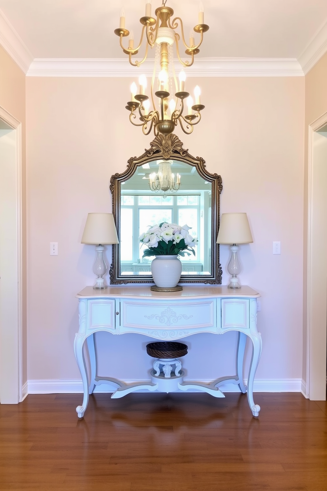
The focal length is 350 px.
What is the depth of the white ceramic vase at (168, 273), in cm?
264.5
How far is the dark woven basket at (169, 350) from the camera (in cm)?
265.2
